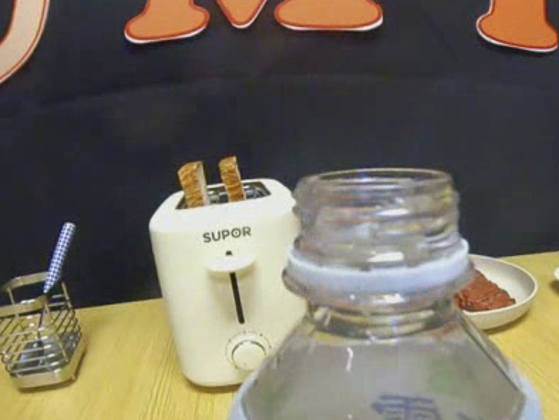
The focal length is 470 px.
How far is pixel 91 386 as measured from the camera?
366 mm

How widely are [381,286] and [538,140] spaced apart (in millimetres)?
706

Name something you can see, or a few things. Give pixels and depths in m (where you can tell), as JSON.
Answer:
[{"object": "uncapped clear plastic bottle", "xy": [383, 419]}, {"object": "white toaster", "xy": [218, 282], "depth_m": 0.327}, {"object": "wire holder", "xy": [34, 333]}]

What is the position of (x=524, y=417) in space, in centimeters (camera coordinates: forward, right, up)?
(7.3, 4.7, -4.5)

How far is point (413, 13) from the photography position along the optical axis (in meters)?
0.598

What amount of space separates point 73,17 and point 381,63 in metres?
0.438

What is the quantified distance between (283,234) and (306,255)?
0.244m

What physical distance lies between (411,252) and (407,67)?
0.602 meters

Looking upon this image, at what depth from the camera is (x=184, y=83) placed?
585mm

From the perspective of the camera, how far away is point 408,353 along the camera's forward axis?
0.256 feet

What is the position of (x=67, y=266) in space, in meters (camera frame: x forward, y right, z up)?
(0.612, -0.304, -0.074)

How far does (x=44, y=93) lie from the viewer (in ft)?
1.860

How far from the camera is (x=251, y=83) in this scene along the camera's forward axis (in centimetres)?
59.4

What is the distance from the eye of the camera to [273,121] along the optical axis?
0.606m

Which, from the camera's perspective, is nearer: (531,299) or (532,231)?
(531,299)

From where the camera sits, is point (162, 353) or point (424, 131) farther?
point (424, 131)

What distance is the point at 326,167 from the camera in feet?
2.044

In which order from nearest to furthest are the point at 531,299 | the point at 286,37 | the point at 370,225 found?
the point at 370,225
the point at 531,299
the point at 286,37
